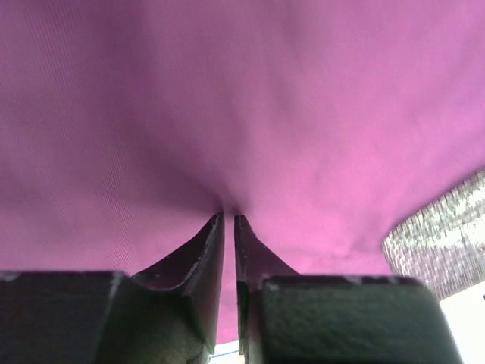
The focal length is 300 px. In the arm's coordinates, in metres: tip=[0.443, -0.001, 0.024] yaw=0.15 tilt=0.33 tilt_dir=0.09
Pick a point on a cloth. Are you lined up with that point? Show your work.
Cloth: at (320, 117)
Spot straight below the gripper: (226, 207)
Error right in the image ≈ 0.042 m
Error up in the image ≈ 0.049 m
Image right, in the arm's axes = (cos(yaw), sin(yaw)) = (cos(0.15), sin(0.15)) = (0.989, 0.149)
Image up, in the arm's axes = (-sin(yaw), cos(yaw)) = (-0.149, 0.989)
Move = error right × image right + error up × image up = 0.042 × (0.989, 0.149) + 0.049 × (-0.149, 0.989) = (0.034, 0.055) m
New position = tip + move = (0.443, -0.001) + (0.034, 0.055) = (0.477, 0.054) m
Distance to move = √(0.034² + 0.055²) = 0.065 m
Lined up (within 0.02 m)? 0.065 ≥ 0.02, so no
